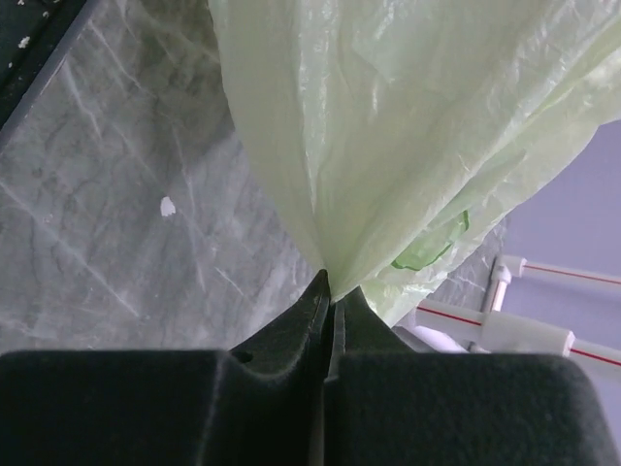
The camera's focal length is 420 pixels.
- How far is the point at 229,256 from me, looking through this camera?
[1] 0.267 meters
[2] 0.029 meters
[3] 0.060 meters
[4] 0.127 meters
- 1
- Check whether the distance from the camera to the point at 103,88 is below 0.1 meters.
[1] No
[2] Yes
- 1
- Ranking the point at 39,235 and the point at 508,321 by distance from the camera, which comes out farther?
[1] the point at 508,321
[2] the point at 39,235
- 1
- quick q: the point at 65,230 under 0.5 meters from the cam?
[1] No
[2] Yes
- 2
